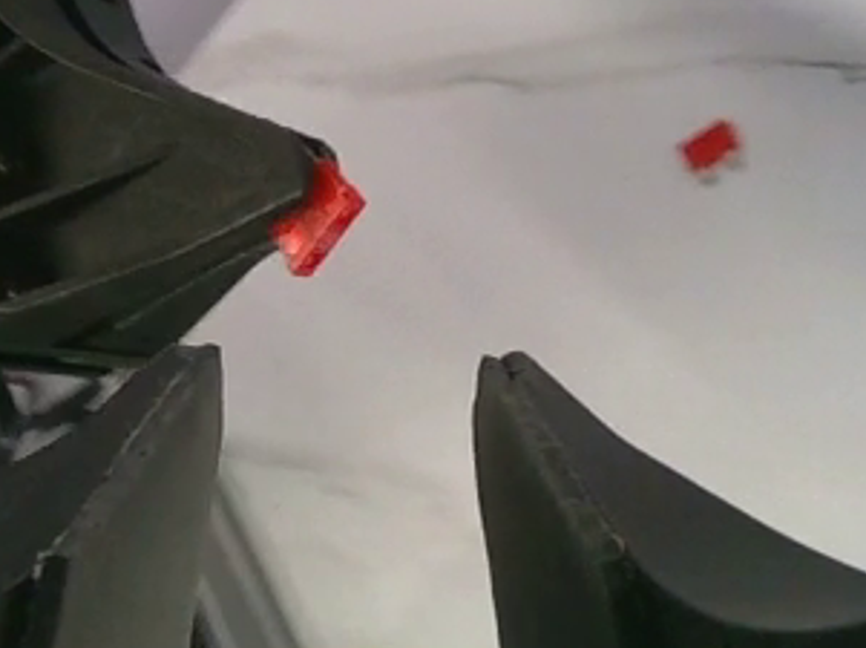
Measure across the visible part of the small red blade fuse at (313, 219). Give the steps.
Actual size ≈ 1.8 cm
Edge pixels: (285, 256), (344, 179)
Size in pixels = √((344 - 285)² + (256 - 179)²) = 97 px
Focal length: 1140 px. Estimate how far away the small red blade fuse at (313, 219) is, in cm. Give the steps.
Distance = focal length · actual size / size in pixels = 1140 · 1.8 / 97 = 21.2 cm
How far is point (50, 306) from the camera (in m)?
0.222
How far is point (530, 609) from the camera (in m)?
0.102
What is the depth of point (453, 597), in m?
0.379
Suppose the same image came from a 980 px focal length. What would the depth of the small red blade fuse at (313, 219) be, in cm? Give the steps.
Distance = focal length · actual size / size in pixels = 980 · 1.8 / 97 = 18.2 cm
